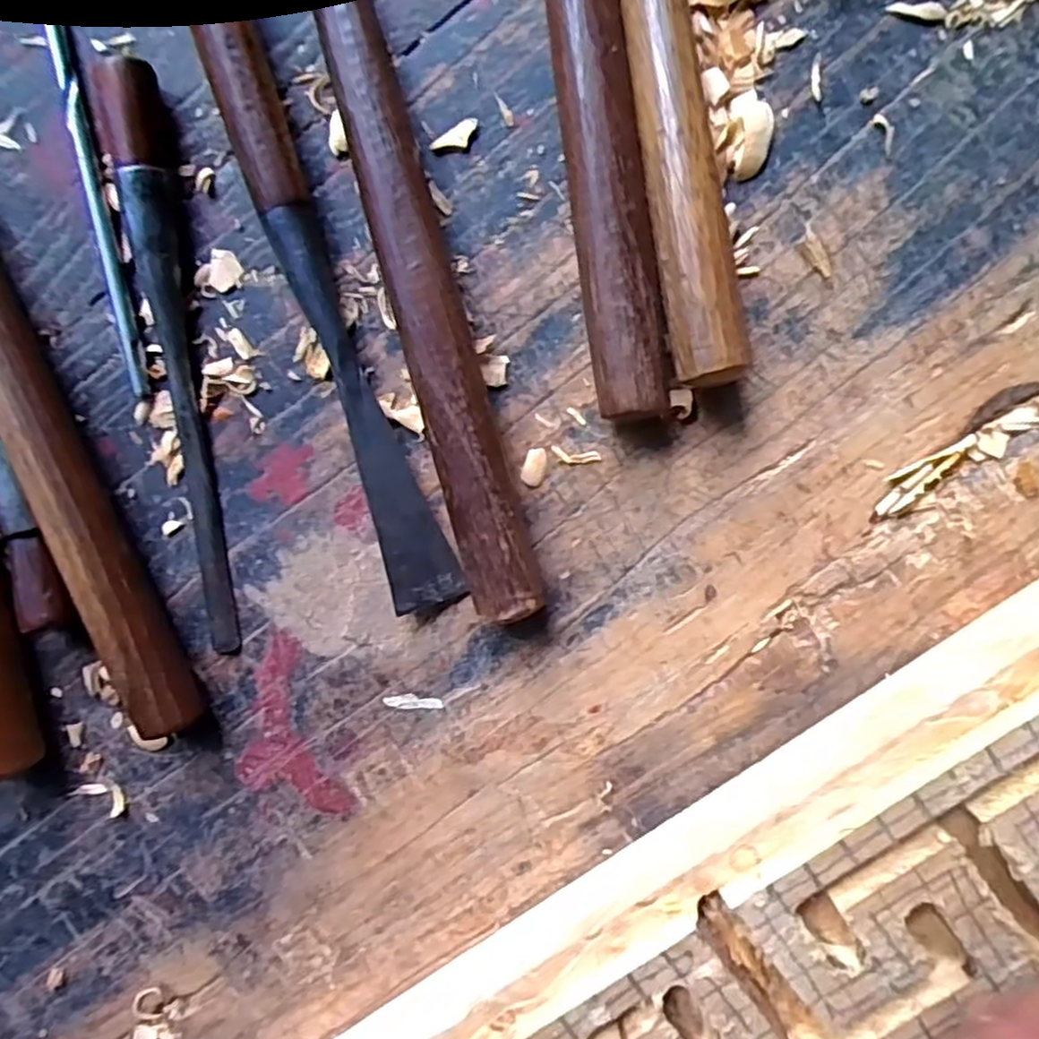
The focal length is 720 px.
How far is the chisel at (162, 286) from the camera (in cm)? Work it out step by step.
Opposite edges: (109, 56), (241, 651)
Physical size ≈ 15.9 cm
Apparent size = √((241 - 109)² + (651 - 56)²) = 609 px
Depth = focal length · physical size / apparent size = 720 · 15.9 / 609 = 18.8 cm
